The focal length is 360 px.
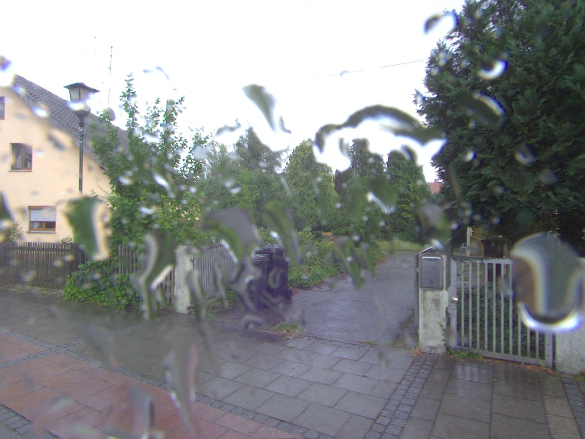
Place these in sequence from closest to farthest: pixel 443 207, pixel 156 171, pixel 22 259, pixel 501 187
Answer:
pixel 501 187
pixel 156 171
pixel 22 259
pixel 443 207

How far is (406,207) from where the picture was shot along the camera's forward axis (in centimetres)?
3813

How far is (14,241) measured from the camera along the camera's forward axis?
32.9 ft

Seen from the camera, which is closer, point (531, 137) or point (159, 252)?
point (531, 137)

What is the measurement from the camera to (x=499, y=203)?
4275mm

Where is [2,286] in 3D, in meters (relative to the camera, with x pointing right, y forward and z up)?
(-6.86, 8.36, -1.53)

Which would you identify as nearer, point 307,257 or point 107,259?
point 107,259

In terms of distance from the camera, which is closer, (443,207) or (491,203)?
(491,203)

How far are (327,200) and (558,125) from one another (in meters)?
17.6

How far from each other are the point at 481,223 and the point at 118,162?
681 centimetres

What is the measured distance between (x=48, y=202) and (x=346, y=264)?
43.4ft

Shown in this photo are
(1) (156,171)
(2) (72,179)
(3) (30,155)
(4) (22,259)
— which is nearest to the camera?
(1) (156,171)

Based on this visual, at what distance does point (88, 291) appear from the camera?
7031 mm

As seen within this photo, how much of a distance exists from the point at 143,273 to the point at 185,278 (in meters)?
0.93

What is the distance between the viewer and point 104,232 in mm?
7108

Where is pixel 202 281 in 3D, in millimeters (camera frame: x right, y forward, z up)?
(-1567, 6184, -1027)

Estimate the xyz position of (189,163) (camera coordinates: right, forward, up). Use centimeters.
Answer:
(-210, 727, 109)

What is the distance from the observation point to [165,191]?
7.23m

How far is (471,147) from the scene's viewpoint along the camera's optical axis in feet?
13.8

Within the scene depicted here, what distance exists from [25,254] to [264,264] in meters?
6.14

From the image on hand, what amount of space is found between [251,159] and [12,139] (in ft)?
91.7

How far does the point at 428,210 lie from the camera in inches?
1136

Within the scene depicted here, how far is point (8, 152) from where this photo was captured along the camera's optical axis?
51.6 ft
